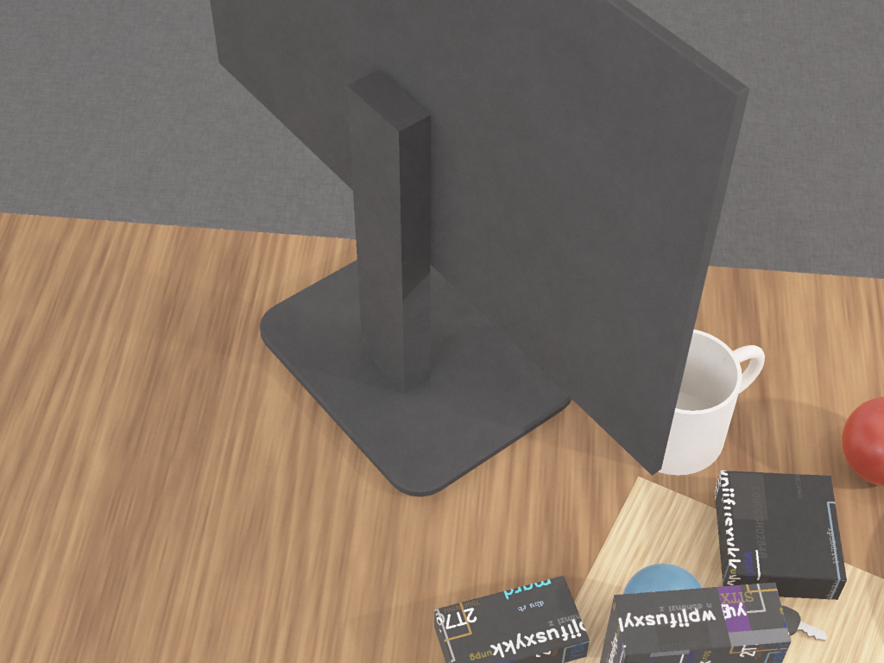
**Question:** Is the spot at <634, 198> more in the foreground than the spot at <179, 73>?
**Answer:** Yes

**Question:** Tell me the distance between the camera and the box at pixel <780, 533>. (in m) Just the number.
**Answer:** 0.967

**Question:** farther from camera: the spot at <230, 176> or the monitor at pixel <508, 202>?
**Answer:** spot at <230, 176>

